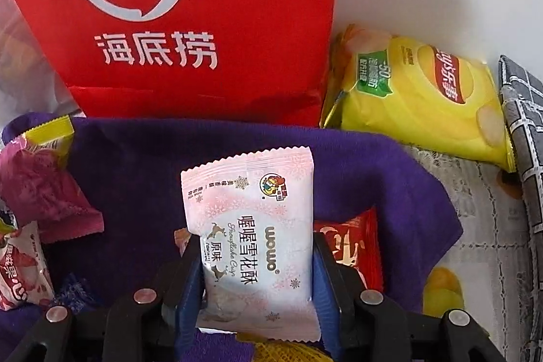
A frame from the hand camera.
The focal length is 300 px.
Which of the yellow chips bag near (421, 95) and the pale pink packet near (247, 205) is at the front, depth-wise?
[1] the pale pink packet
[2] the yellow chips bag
1
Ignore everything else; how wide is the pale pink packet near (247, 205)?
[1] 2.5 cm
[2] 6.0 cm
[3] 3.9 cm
3
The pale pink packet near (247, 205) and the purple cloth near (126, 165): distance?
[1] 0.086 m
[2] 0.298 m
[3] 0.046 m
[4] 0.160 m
4
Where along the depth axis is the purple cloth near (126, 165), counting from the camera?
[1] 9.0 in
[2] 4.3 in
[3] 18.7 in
1
